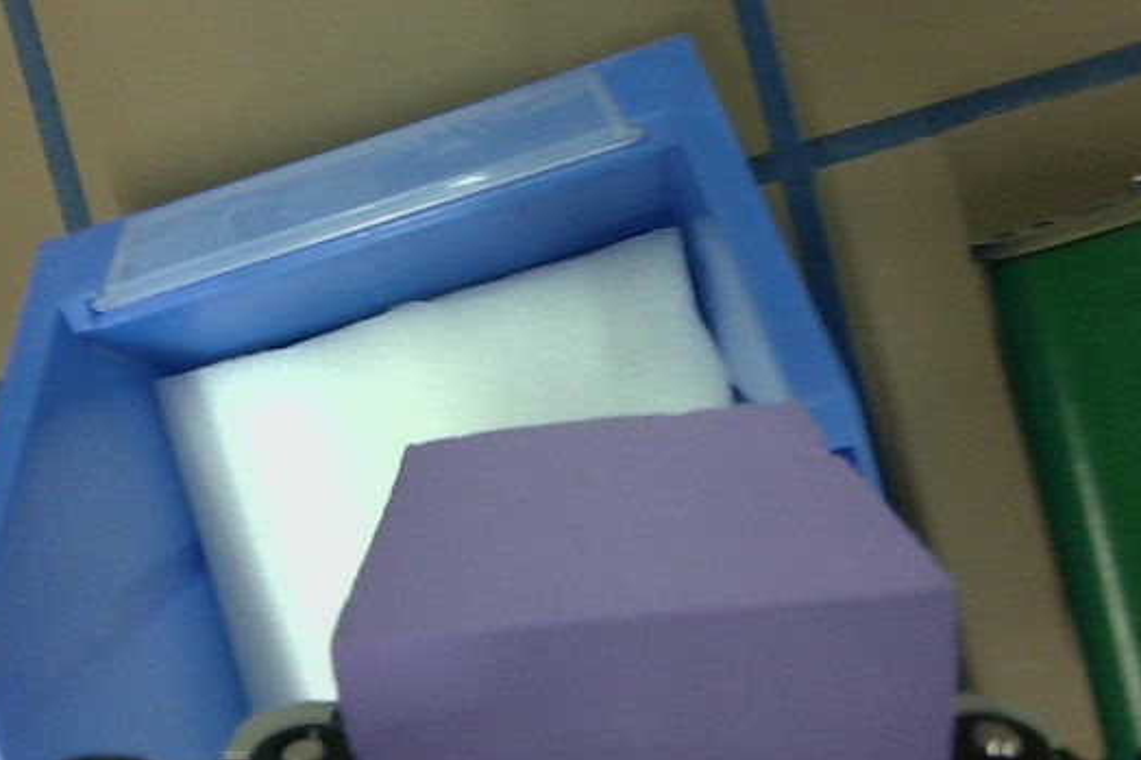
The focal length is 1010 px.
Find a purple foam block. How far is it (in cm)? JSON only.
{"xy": [538, 658], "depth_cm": 12.2}
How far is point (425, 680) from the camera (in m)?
0.121
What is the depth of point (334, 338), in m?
0.316
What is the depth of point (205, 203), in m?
0.301
